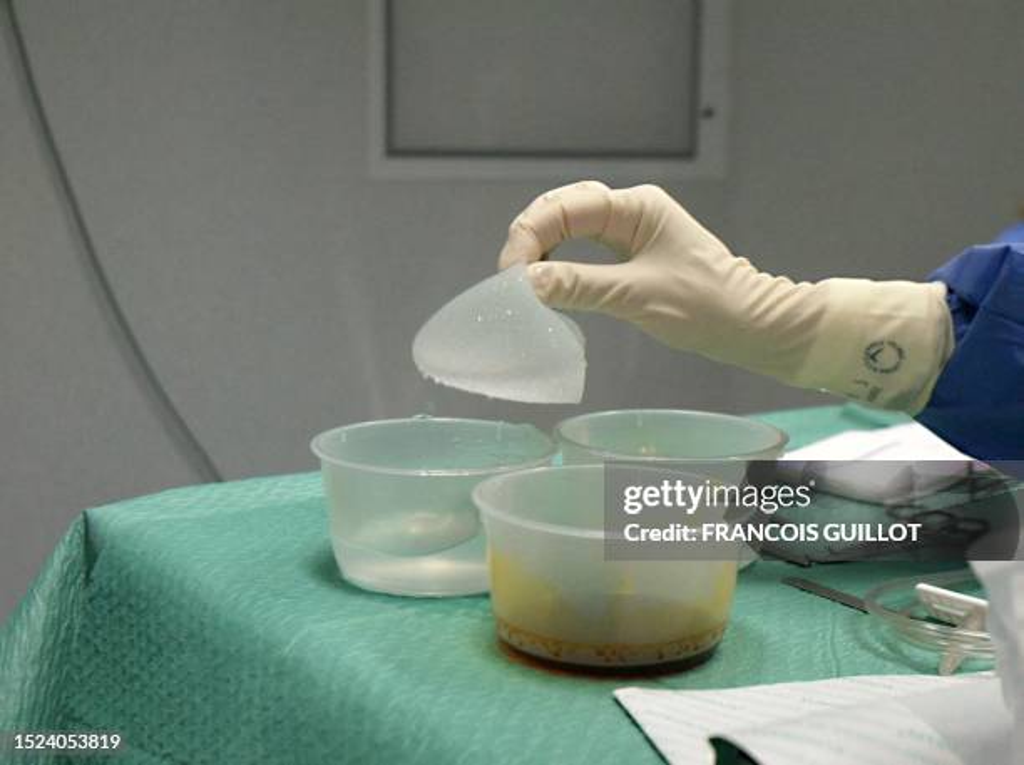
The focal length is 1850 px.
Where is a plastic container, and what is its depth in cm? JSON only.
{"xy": [584, 583], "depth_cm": 81.3}
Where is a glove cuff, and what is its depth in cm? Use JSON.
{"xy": [877, 342], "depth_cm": 99.3}
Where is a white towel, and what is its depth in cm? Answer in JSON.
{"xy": [879, 464], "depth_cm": 109.3}
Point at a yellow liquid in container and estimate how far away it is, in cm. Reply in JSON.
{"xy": [608, 616], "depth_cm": 81.6}
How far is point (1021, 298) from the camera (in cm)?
95.0
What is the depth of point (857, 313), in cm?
99.1
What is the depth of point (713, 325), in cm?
98.8
